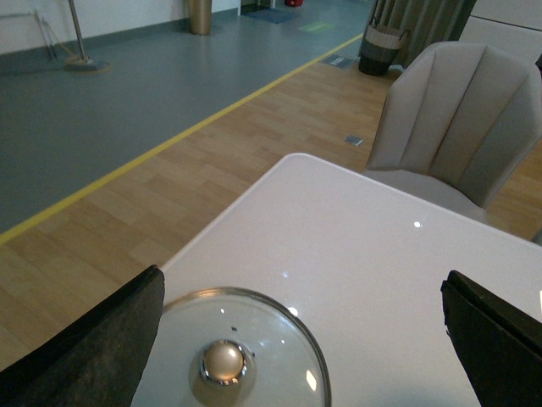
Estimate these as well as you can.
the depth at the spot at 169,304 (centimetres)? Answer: The spot at 169,304 has a depth from the camera of 43.2 cm.
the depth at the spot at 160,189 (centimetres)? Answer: The spot at 160,189 has a depth from the camera of 181.6 cm.
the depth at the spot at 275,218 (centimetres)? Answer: The spot at 275,218 has a depth from the camera of 59.7 cm.
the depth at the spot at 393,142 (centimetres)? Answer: The spot at 393,142 has a depth from the camera of 122.7 cm.
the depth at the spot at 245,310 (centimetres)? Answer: The spot at 245,310 has a depth from the camera of 44.3 cm.
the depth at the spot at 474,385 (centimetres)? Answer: The spot at 474,385 has a depth from the camera of 8.6 cm.
